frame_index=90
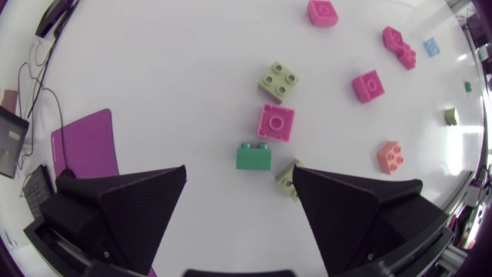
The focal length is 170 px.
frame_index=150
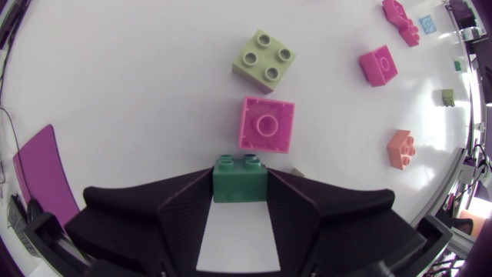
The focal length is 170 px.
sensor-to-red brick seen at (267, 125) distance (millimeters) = 105
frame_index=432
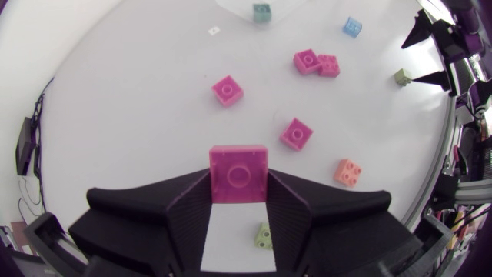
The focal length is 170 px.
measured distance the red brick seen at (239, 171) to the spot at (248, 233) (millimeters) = 164
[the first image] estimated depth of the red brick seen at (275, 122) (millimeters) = 165
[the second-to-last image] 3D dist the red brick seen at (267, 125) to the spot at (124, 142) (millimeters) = 111
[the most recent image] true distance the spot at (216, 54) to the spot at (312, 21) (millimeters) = 200
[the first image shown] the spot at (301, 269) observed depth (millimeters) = 170
